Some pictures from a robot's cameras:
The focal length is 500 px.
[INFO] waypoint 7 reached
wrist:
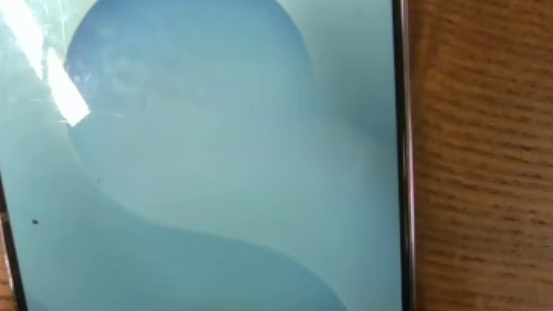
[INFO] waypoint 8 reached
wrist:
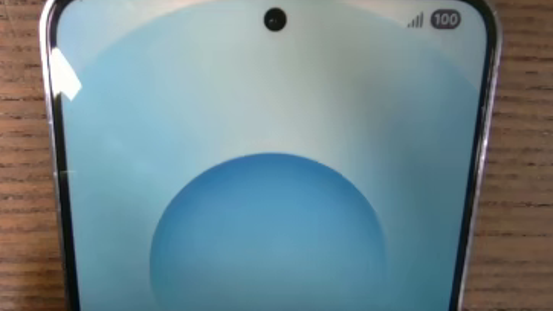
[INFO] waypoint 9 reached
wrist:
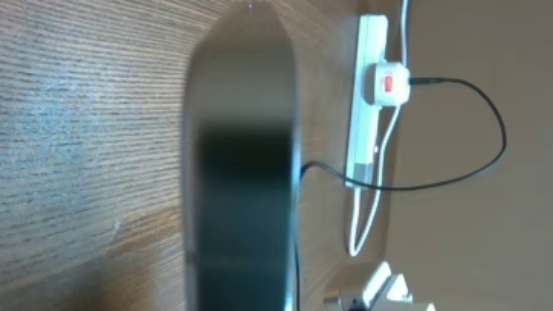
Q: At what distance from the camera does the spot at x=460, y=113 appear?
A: ~91.5 centimetres
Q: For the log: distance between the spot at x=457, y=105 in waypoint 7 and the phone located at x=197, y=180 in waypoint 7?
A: ~4.8 centimetres
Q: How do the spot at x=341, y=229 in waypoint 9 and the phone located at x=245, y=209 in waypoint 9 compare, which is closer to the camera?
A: the phone located at x=245, y=209 in waypoint 9
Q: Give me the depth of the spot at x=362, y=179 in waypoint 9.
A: ~60.5 centimetres
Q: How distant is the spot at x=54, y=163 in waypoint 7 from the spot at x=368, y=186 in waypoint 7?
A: ~5.6 centimetres
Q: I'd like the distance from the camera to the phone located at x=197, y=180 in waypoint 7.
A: ~8.7 centimetres
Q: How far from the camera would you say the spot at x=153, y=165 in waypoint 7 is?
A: ~8.6 centimetres
